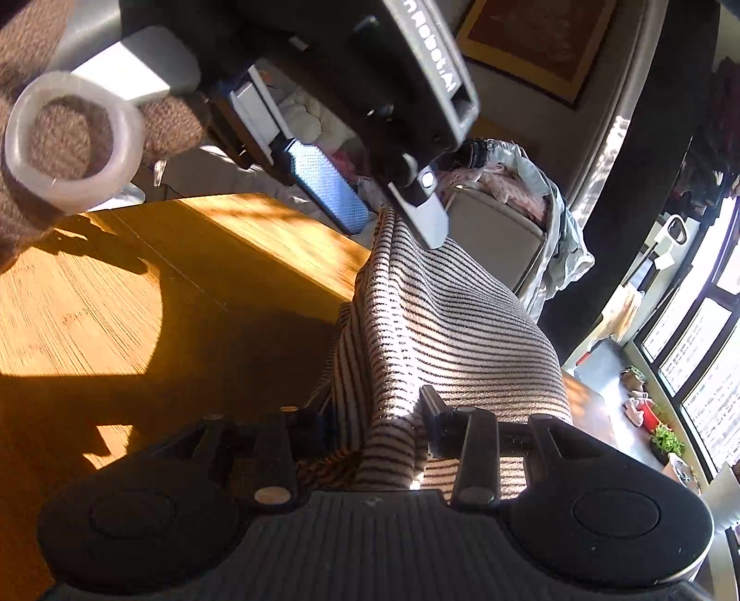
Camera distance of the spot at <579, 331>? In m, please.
Around 1.180 m
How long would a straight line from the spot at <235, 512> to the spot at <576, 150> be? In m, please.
Around 1.369 m
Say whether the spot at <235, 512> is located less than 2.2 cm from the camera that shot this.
No
